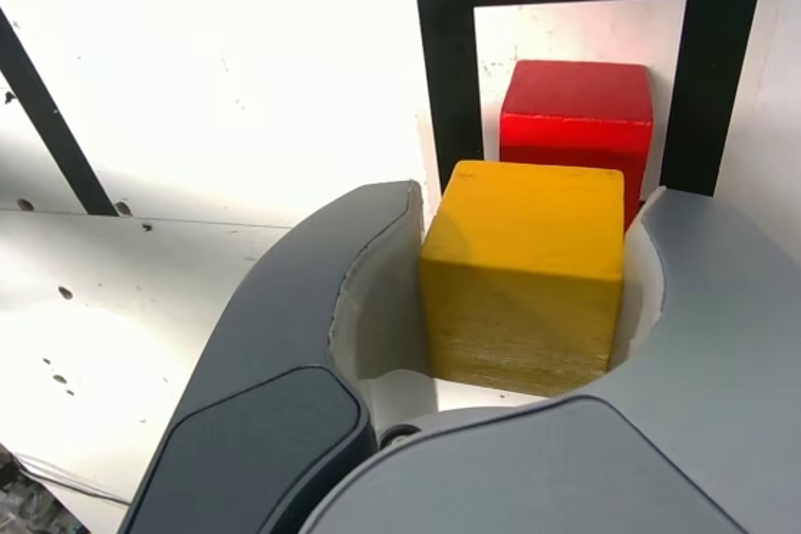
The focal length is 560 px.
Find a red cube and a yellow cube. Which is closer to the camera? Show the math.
Red cube: pixel (577, 124), depth ≈ 14.4 cm
Yellow cube: pixel (526, 274), depth ≈ 10.6 cm
Comparison: 10.6 < 14.4
Closer to the camera: yellow cube
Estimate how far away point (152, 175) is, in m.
0.256
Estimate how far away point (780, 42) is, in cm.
15.8
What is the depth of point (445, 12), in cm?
17.7
